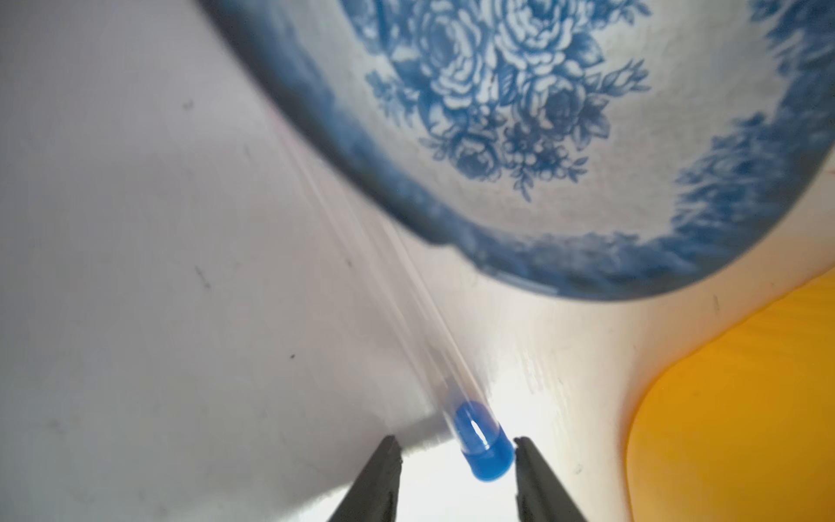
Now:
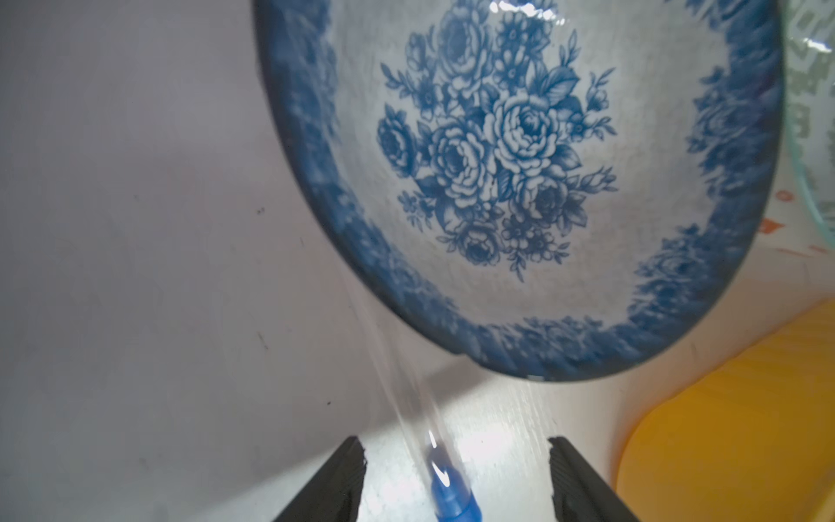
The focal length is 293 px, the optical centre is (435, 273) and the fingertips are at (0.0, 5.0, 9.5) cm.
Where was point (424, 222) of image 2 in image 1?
[403, 118]
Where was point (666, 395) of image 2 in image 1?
[684, 353]
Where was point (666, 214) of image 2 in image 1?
[716, 108]
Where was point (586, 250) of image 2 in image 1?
[608, 164]
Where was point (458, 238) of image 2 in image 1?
[447, 144]
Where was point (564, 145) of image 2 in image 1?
[583, 34]
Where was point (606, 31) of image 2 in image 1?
out of view
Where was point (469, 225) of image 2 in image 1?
[461, 130]
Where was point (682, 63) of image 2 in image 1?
out of view
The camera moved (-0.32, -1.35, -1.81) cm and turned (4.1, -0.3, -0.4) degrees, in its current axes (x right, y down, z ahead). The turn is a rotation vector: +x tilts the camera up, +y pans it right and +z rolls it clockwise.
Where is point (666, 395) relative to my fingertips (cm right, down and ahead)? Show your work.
Match in image 1: (684, 353)
Lens distortion: small
Without the rotation = (684, 353) rotated by (-4.1, 0.3, 0.4) degrees = (692, 378)
Parallax in x = 692 - 666 = 26 px
Pixels from centre = 692 - 435 = 257 px
Depth = (focal length × move right - pixels from centre × move ahead) / parallax = (293 × (-0.32) - 257 × (-1.81)) / 26 = (-93.76 - (-465.17)) / 26 = 371.41 / 26 = 14.3 cm
Right of the camera ≈ 11.3 cm
Down from the camera ≈ 5.6 cm
From the fingertips = (right, down, depth) - fingertips = (11.3, 5.6, 14.3) - (0.0, 5.0, 9.5) = (11.3, 0.6, 4.8) cm
Between the fingers? no
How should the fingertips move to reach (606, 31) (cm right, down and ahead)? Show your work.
Match in image 1: out of view, so can't triangulate
Depth by eye ≈ 10.1 cm
Right of the camera ≈ 5.9 cm
Down from the camera ≈ -7.9 cm
From the fingertips = (right, down, depth) - fingertips = (5.9, -7.9, 10.1) - (0.0, 5.0, 9.5) = (5.9, -12.9, 0.6) cm
Between the fingers? no
